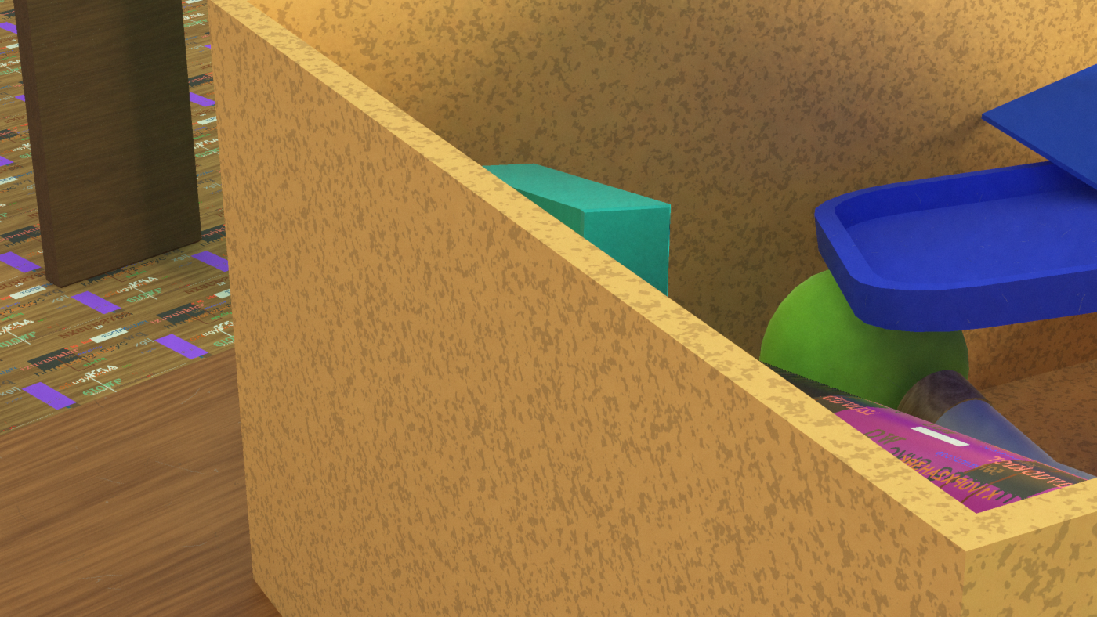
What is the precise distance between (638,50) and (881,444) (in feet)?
0.79

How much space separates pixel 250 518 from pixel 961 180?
0.966ft

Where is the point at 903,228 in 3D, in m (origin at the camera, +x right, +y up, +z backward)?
(0.131, 0.030, -0.808)

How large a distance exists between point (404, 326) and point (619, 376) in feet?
0.42

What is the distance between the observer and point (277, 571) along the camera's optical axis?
0.77 m

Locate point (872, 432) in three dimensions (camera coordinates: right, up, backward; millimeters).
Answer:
(89, -34, -599)

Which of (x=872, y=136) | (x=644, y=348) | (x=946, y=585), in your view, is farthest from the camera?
(x=872, y=136)

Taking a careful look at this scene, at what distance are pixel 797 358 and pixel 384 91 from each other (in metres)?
0.17

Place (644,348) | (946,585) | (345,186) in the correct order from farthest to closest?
(345,186), (644,348), (946,585)

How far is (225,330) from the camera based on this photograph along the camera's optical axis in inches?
98.70

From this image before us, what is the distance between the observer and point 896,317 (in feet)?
2.26

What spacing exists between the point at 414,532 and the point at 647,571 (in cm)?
14.8

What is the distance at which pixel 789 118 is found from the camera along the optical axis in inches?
32.61

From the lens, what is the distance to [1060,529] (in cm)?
39.8

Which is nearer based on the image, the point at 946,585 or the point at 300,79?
the point at 946,585

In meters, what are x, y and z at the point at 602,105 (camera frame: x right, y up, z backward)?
(0.019, 0.073, -0.787)

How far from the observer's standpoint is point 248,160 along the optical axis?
708 mm

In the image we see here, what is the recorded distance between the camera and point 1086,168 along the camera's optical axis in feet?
2.64

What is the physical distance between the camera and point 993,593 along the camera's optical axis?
0.40 metres

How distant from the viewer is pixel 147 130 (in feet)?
8.65

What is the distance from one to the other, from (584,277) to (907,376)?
27.7cm

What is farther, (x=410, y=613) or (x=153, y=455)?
(x=153, y=455)

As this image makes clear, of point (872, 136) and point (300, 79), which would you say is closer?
point (300, 79)
